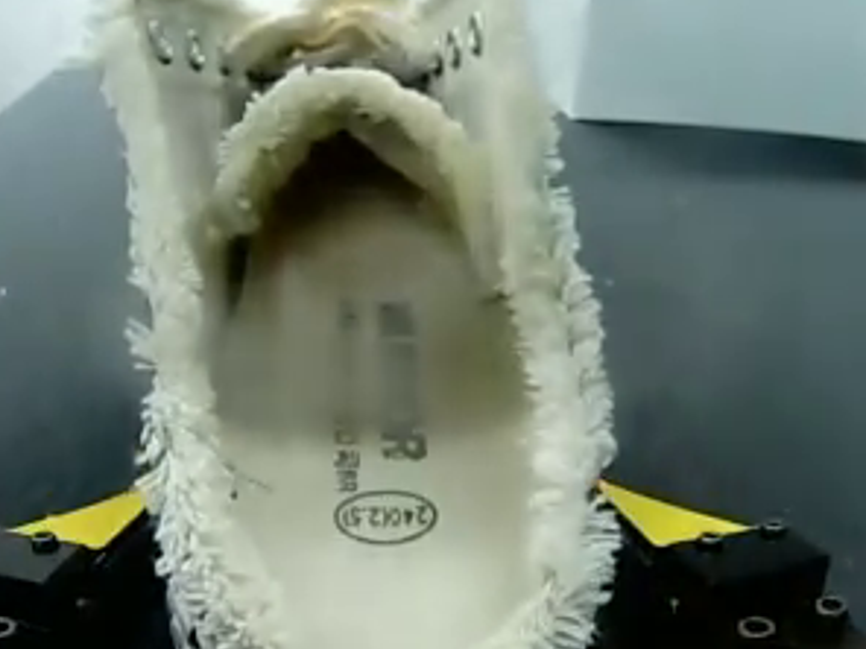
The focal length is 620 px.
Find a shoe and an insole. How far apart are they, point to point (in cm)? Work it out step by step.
Shoe: at (375, 439), depth ≈ 11.5 cm
Insole: at (370, 375), depth ≈ 12.7 cm
Offset across the image ≈ 1.1 cm
Depth offset = 12.7 - 11.5 = 1.2 cm
Distance = √(offset across the image² + depth offset²) = √(1.1² + 1.2²) = 1.6 cm
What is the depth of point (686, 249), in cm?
22.3
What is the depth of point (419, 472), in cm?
10.9
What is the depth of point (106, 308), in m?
0.183
